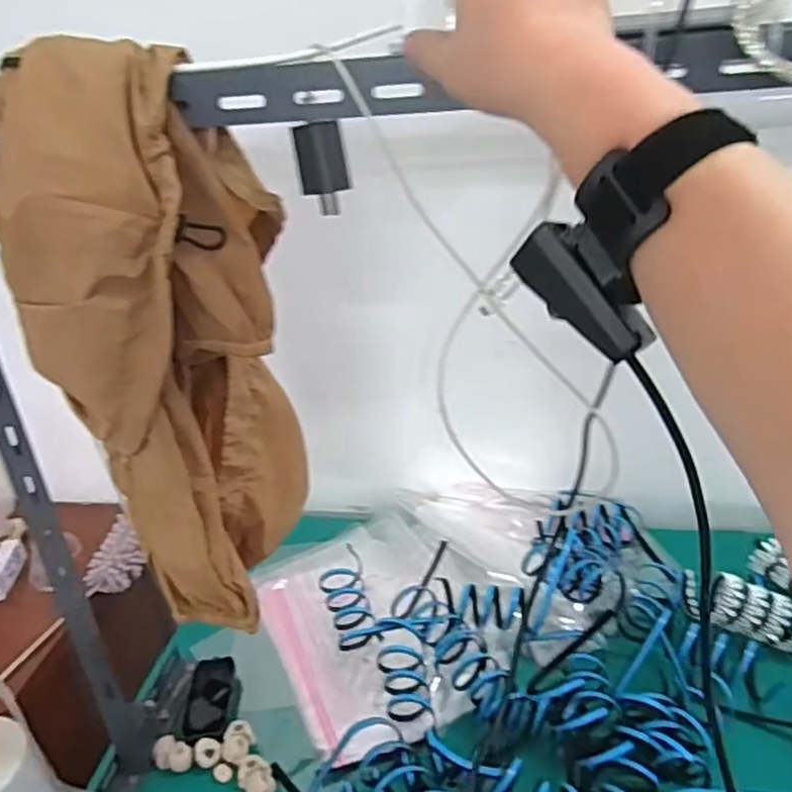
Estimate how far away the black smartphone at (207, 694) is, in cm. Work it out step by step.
Edges: (219, 657), (205, 737)
Physical size across the view ≈ 9.7 cm
Apparent size = √((219 - 205)² + (737 - 657)²) = 81 px
Focal length ≈ 710 px
Distance = focal length · physical size / apparent size = 710 · 9.7 / 81 = 85.0 cm
